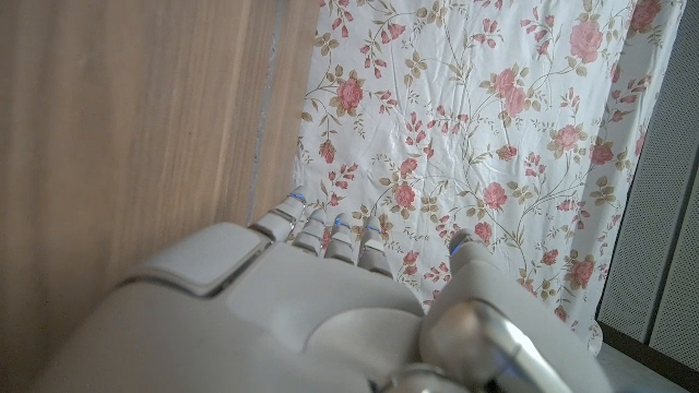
Input: Tell me the distance from the viewpoint to the point at (x=500, y=26). Give it in centimeters.
Output: about 54.3 centimetres
Input: The point at (x=501, y=264) or the point at (x=93, y=189): which one is farther away from the camera?
Output: the point at (x=501, y=264)
Input: Please report the distance between the lens and the point at (x=594, y=105). Give it in centimeters.
Output: about 59.1 centimetres
Input: If I'm looking through this camera, how far away is the point at (x=267, y=132)? Give it in centimeters.
Output: about 28.4 centimetres
Input: Distance of the point at (x=474, y=178) from camera < 92 centimetres?
Output: yes
Input: Measure how far the point at (x=594, y=105) and the point at (x=500, y=26) are from each other. Give it in centimeters.
Output: about 29.9 centimetres
